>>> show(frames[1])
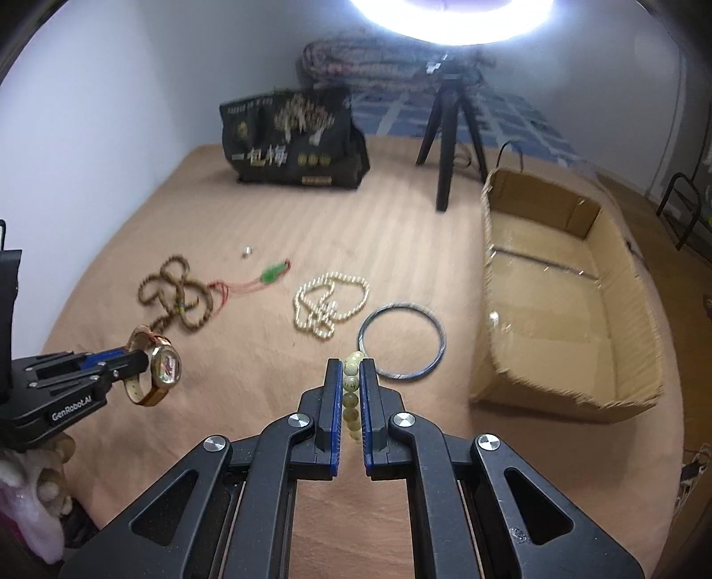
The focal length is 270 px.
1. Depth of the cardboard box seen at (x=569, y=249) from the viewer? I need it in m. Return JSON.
{"answer_m": 0.253}
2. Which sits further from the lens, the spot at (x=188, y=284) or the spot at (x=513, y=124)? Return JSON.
{"answer": "spot at (x=513, y=124)"}
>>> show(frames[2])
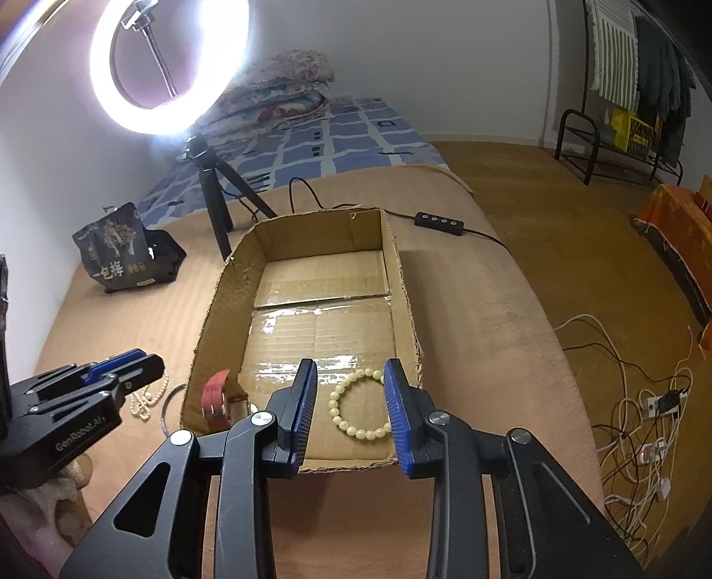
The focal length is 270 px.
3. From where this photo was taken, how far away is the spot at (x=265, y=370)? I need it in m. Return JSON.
{"answer_m": 0.250}
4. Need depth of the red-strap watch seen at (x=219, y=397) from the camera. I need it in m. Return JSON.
{"answer_m": 0.173}
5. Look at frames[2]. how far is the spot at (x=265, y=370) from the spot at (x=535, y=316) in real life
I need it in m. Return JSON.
{"answer_m": 0.293}
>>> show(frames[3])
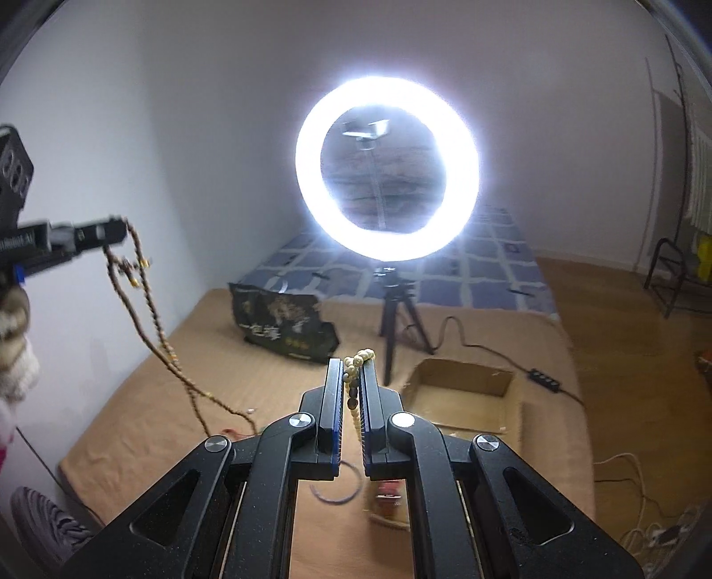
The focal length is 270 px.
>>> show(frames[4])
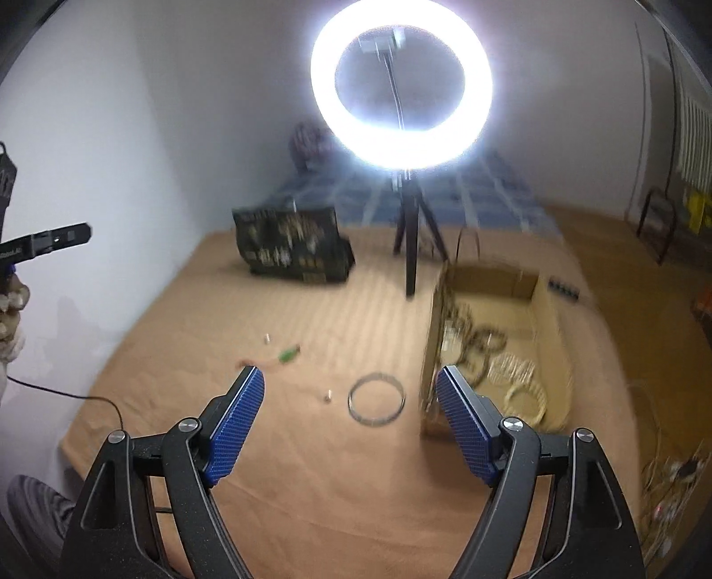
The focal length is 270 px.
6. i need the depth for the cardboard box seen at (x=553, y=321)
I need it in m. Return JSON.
{"answer_m": 0.294}
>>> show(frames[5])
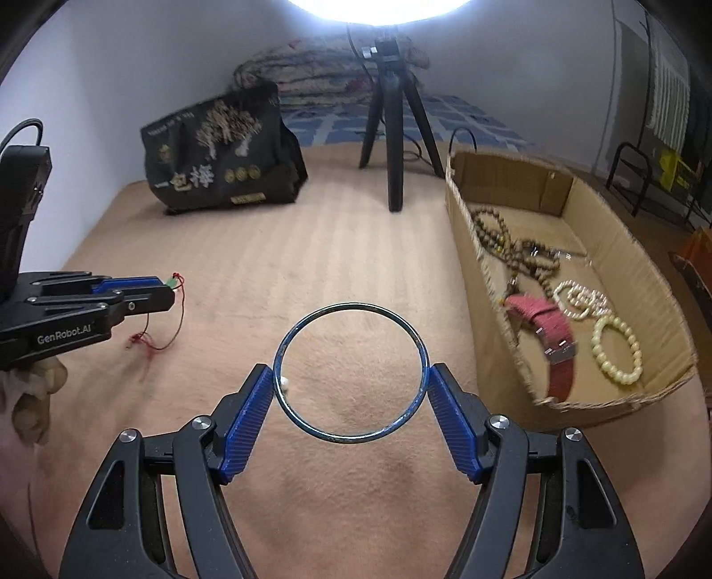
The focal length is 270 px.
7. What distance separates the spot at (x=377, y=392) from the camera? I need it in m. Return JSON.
{"answer_m": 0.152}
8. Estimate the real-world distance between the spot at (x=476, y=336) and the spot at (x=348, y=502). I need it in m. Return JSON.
{"answer_m": 0.124}
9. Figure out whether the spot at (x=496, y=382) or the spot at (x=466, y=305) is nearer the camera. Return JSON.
{"answer": "spot at (x=496, y=382)"}
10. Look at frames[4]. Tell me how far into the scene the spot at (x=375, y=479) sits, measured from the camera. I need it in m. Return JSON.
{"answer_m": 0.248}
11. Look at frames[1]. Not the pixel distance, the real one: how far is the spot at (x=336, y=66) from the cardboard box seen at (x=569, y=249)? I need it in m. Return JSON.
{"answer_m": 1.051}
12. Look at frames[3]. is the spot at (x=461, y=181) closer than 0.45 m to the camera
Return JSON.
{"answer": true}
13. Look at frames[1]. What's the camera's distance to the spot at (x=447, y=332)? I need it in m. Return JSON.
{"answer_m": 0.219}
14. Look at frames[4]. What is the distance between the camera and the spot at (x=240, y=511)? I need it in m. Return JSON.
{"answer_m": 0.226}
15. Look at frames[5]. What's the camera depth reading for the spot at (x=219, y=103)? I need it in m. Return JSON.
{"answer_m": 0.232}
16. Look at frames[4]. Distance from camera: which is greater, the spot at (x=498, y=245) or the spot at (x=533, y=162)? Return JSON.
{"answer": "spot at (x=533, y=162)"}
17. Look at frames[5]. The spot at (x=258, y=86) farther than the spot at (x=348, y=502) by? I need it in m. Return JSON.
{"answer_m": 0.107}
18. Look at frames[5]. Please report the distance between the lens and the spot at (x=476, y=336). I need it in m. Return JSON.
{"answer_m": 0.160}
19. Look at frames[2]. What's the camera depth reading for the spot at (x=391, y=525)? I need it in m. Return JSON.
{"answer_m": 0.152}
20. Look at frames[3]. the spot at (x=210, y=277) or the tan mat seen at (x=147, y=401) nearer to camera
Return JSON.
{"answer": "tan mat seen at (x=147, y=401)"}
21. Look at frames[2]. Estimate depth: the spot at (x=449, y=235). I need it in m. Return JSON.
{"answer_m": 0.352}
